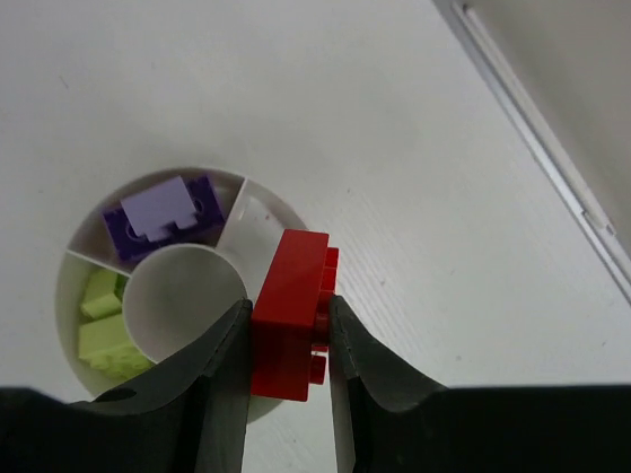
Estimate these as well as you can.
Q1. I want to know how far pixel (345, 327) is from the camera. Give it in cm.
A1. 11.1 cm.

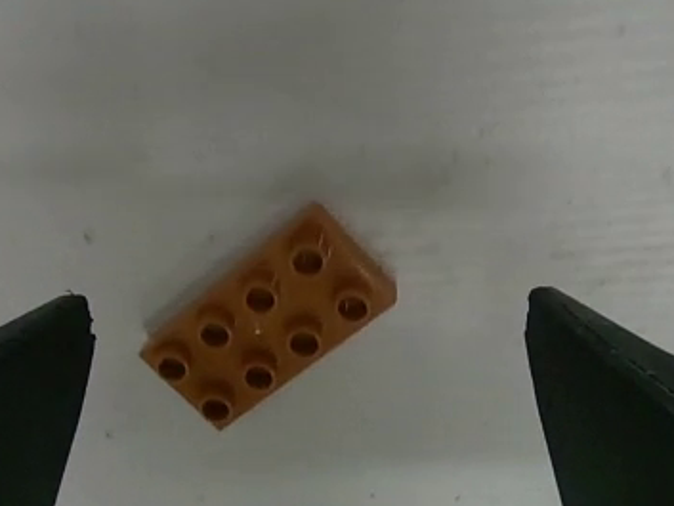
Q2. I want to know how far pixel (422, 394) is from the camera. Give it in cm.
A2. 20.9 cm.

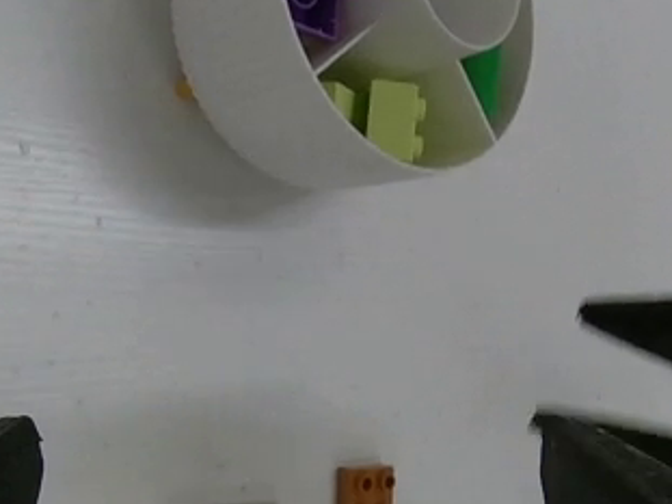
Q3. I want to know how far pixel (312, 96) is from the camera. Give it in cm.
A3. 31.6 cm.

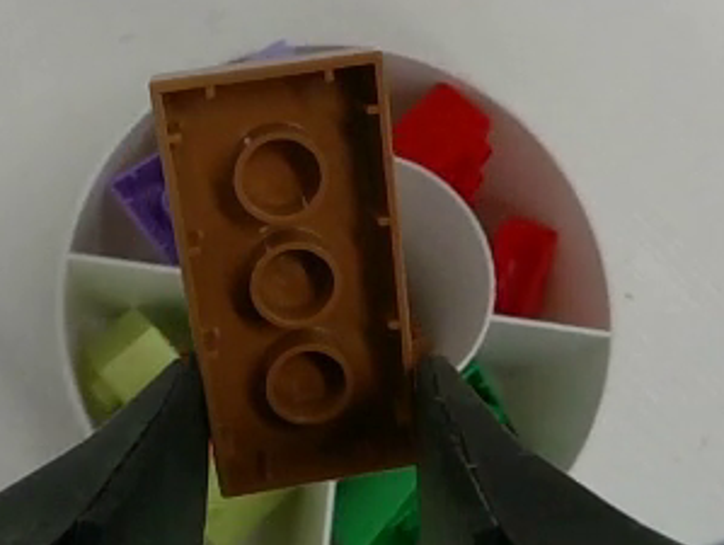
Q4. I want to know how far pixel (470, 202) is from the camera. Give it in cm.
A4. 29.5 cm.

